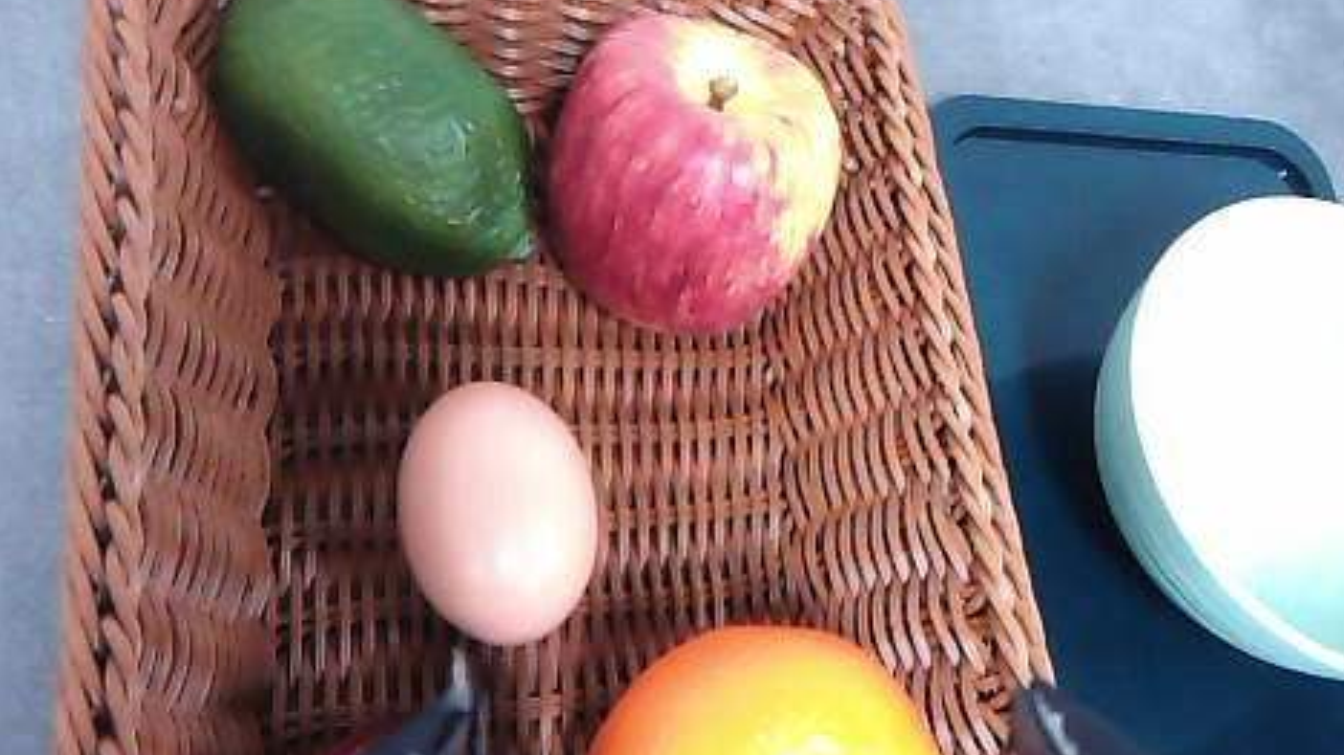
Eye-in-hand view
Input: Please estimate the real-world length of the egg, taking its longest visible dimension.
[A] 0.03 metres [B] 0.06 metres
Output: B
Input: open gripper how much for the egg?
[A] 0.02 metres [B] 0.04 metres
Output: B
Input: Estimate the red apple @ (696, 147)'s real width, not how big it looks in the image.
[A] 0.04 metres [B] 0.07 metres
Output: B
